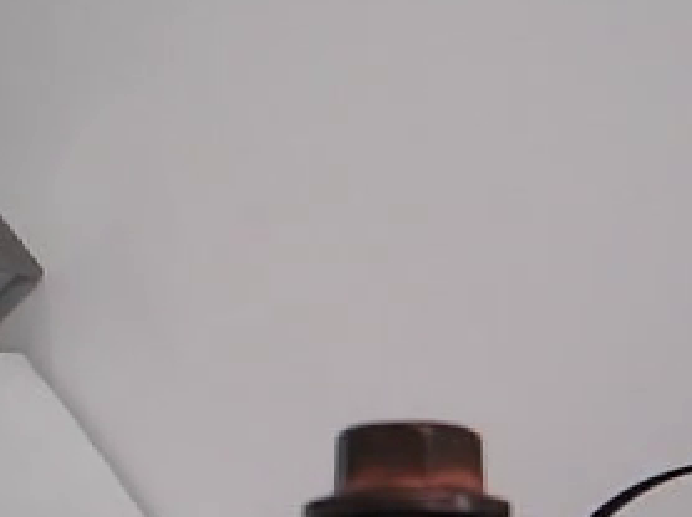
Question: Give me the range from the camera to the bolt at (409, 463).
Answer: 111 mm

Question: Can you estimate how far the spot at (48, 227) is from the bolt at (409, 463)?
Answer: 796 mm

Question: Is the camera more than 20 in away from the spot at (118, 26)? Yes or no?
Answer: yes

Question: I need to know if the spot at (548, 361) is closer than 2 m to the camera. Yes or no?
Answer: yes

